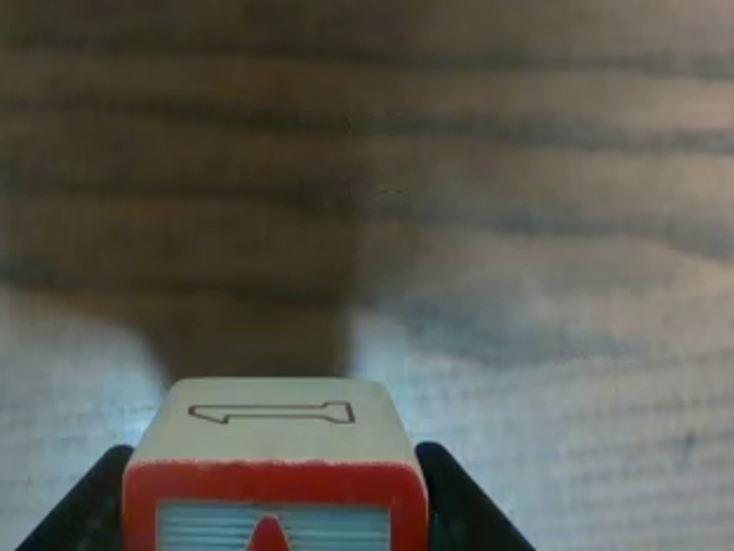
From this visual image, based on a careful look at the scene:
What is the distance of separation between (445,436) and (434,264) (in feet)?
0.095

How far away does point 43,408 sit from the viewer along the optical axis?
0.113 m

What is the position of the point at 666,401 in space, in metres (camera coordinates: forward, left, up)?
(0.134, -0.048, -0.020)

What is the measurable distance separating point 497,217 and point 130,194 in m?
0.055

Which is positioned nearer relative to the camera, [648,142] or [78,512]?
[78,512]

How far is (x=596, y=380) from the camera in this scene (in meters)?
0.130

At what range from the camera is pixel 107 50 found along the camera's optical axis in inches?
3.98

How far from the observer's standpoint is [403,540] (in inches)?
2.95

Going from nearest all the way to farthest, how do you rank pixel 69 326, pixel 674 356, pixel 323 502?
pixel 323 502 < pixel 69 326 < pixel 674 356

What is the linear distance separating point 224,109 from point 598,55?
5.5cm

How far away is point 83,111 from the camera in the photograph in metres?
0.103

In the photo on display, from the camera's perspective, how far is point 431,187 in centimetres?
11.6

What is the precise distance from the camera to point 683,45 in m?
0.118

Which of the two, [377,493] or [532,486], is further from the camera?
[532,486]

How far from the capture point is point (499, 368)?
12.6 cm

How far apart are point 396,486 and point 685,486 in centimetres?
8.4

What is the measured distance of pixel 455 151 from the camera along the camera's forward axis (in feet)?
0.378

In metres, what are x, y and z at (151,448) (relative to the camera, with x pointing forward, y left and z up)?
(0.073, 0.021, -0.017)

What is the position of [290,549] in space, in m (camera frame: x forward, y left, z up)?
(0.072, 0.007, -0.025)

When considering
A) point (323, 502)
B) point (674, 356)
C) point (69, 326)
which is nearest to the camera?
point (323, 502)

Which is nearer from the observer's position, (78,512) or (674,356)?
(78,512)

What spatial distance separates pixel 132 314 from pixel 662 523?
0.096 m

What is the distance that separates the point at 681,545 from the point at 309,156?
9.3cm
